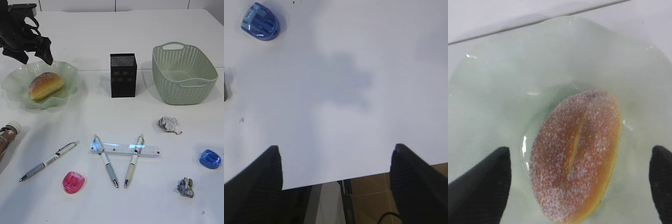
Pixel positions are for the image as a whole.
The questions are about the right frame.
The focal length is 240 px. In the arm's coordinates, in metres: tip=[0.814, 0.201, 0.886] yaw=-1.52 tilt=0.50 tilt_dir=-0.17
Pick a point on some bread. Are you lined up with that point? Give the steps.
Bread: at (576, 151)
Going straight down, the gripper lands at: (573, 155)
Gap right in the picture ≈ 0.002 m
Gap up in the picture ≈ 0.002 m
Picture right, in the arm's axes = (cos(yaw), sin(yaw)) = (cos(-1.52), sin(-1.52)) = (0.051, -0.999)
Picture up, in the arm's axes = (-sin(yaw), cos(yaw)) = (0.999, 0.051)
Move = gap right × picture right + gap up × picture up = 0.002 × (0.051, -0.999) + 0.002 × (0.999, 0.051) = (0.002, -0.002) m
Goal = tip + move = (0.814, 0.201) + (0.002, -0.002) = (0.816, 0.199) m
Distance to move = √(0.002² + (-0.002)²) = 0.003 m
Lined up (within 0.02 m)? 0.003 < 0.02, so yes
